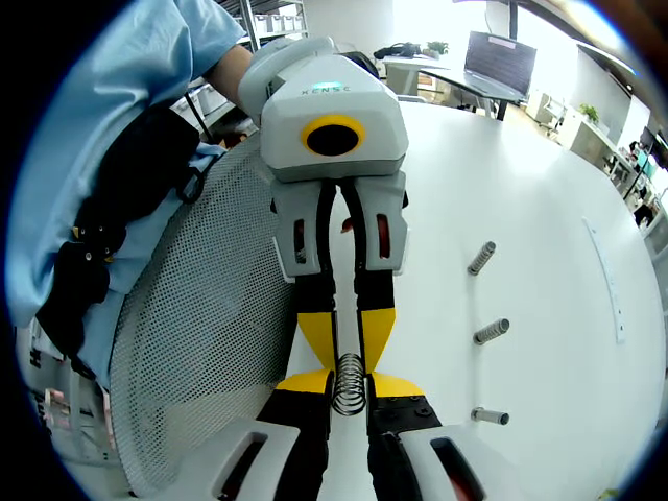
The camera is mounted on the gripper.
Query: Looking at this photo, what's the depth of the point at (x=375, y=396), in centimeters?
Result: 8.2 cm
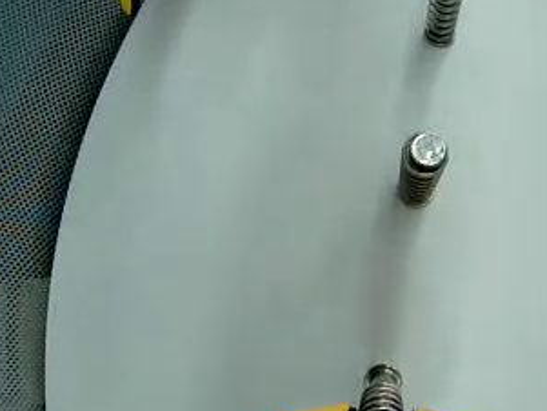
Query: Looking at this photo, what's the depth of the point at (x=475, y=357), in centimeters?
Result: 14.7 cm
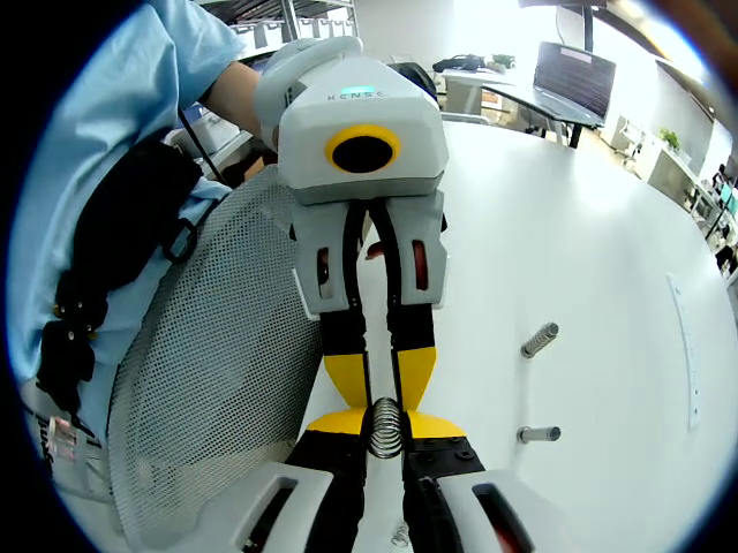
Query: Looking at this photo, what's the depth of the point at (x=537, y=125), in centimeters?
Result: 142.8 cm
